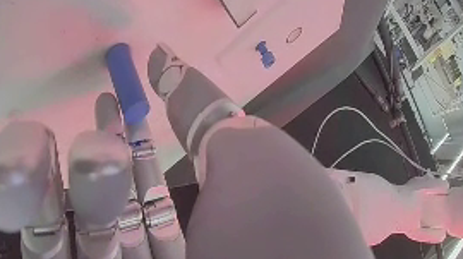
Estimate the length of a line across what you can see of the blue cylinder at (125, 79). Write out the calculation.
Real size ≈ 4.3 cm
Opposite edges: (114, 45), (140, 121)
Size in pixels = √((140 - 114)² + (121 - 45)²) = 80 px
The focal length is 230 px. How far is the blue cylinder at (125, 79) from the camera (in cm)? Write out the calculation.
Depth = focal length · real size / size in pixels = 230 · 4.3 / 80 = 12.4 cm
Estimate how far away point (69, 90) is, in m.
0.15
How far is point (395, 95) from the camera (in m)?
0.61
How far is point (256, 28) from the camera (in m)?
0.20
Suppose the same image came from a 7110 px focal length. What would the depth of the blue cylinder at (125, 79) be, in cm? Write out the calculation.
Depth = focal length · real size / size in pixels = 7110 · 4.3 / 80 = 382.2 cm
